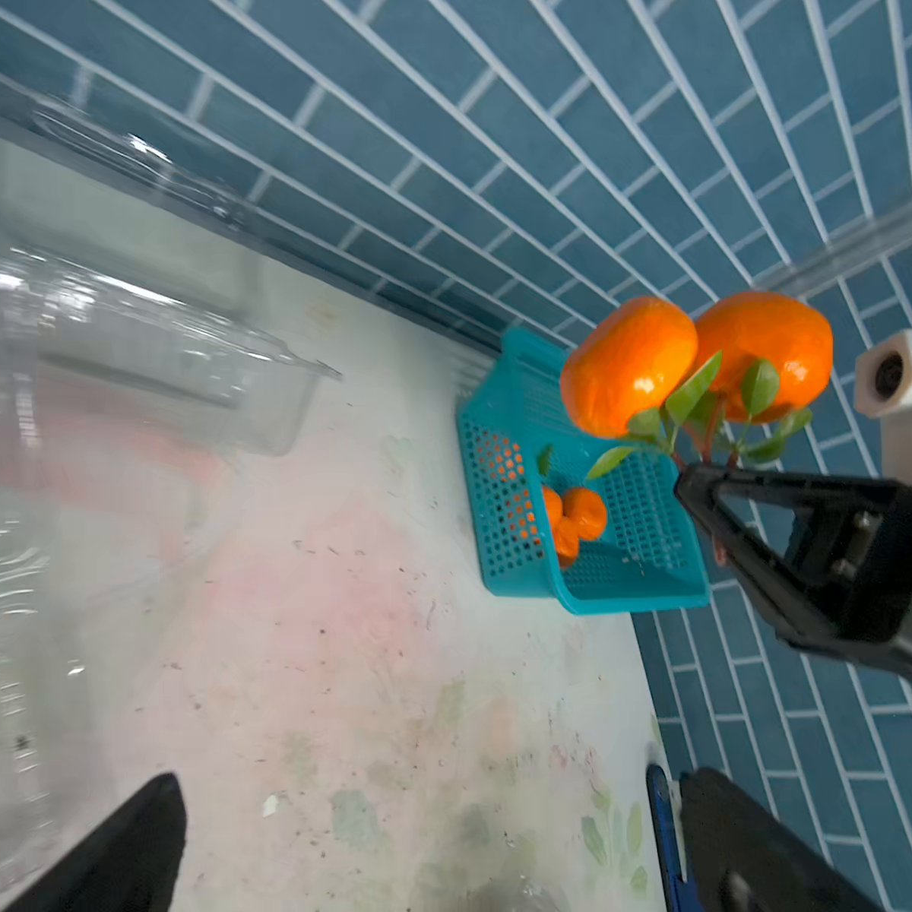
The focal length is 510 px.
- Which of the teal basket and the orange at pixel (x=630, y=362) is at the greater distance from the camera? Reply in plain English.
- My answer is the teal basket.
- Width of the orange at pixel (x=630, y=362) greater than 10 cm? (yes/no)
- No.
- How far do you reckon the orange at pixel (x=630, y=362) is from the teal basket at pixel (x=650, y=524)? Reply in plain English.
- They're about 52.3 cm apart.
